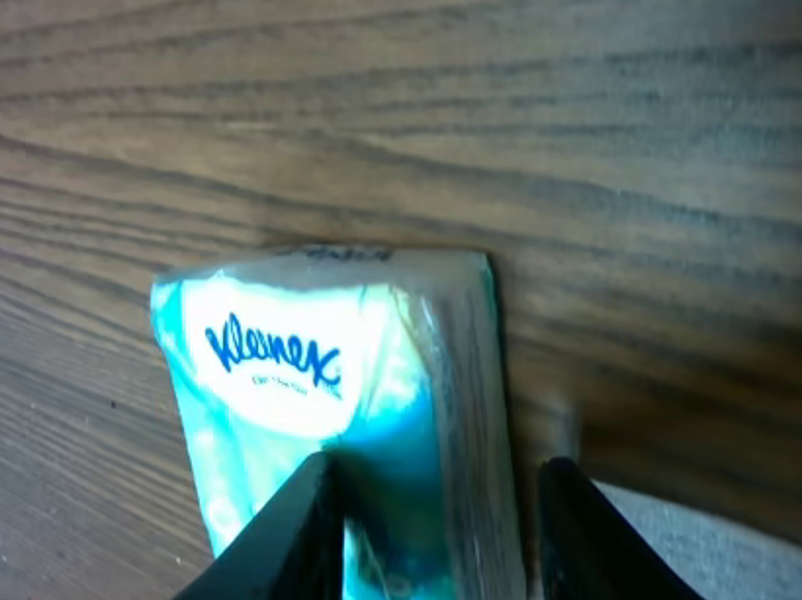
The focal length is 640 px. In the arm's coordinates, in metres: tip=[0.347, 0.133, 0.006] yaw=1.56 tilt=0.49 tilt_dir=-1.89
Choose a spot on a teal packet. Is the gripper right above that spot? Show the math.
Teal packet: pixel (327, 339)
Going straight down, the gripper lands at: (456, 489)
Error right in the picture ≈ -0.016 m
Error up in the picture ≈ 0.024 m
Picture right, in the arm's axes = (cos(yaw), sin(yaw)) = (cos(1.56), sin(1.56)) = (0.011, 1.000)
Picture up, in the arm's axes = (-sin(yaw), cos(yaw)) = (-1.000, 0.011)
Move = error right × picture right + error up × picture up = -0.016 × (0.011, 1.000) + 0.024 × (-1.000, 0.011) = (-0.024, -0.016) m
Target = tip + move = (0.347, 0.133) + (-0.024, -0.016) = (0.323, 0.117) m
Distance to move = √((-0.024)² + (-0.016)²) = 0.029 m
Lined up (within 0.02 m)? 0.029 ≥ 0.02, so no
